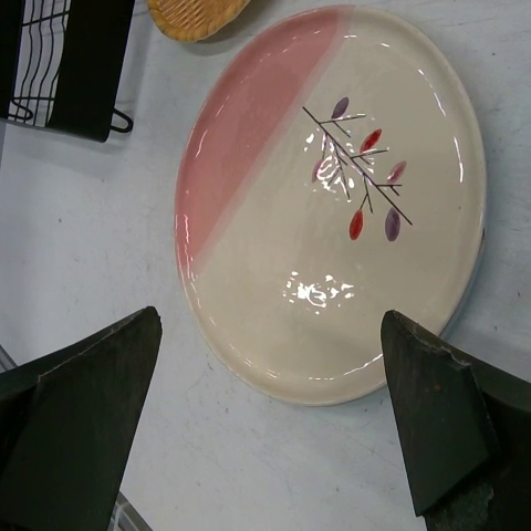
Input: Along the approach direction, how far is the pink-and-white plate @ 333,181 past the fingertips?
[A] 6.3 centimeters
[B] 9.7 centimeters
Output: B
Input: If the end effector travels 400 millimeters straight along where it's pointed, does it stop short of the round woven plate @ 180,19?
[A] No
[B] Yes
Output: A
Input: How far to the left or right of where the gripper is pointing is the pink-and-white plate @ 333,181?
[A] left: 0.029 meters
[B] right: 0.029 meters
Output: B
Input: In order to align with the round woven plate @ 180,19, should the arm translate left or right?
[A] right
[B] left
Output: B
